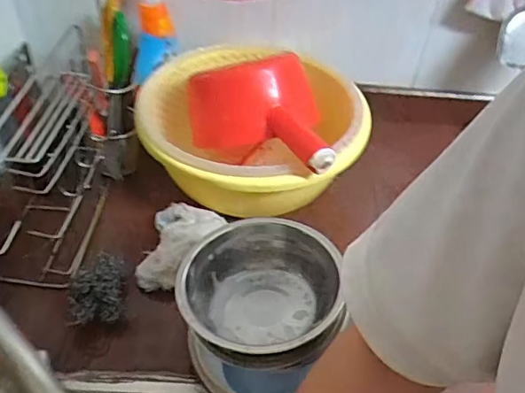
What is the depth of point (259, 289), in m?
0.46
